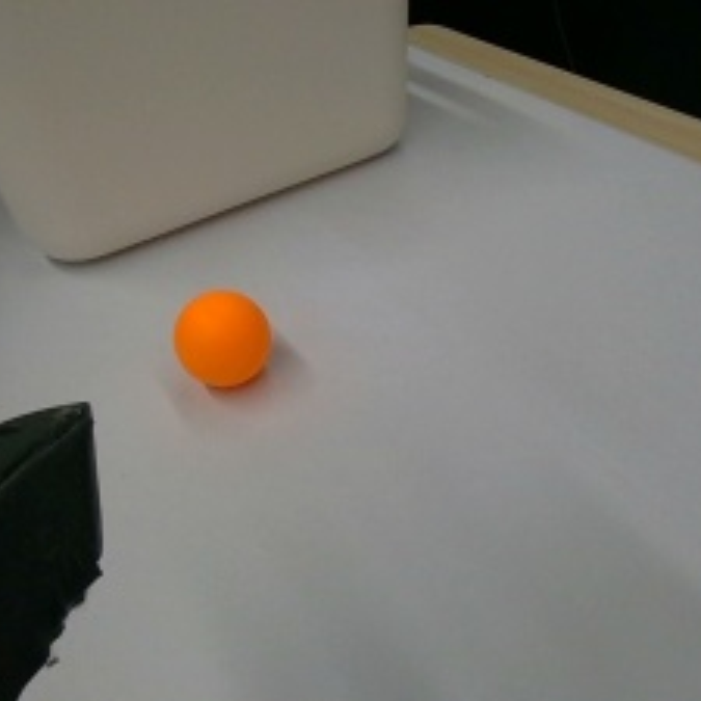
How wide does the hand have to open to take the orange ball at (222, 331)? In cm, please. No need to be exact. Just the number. 4
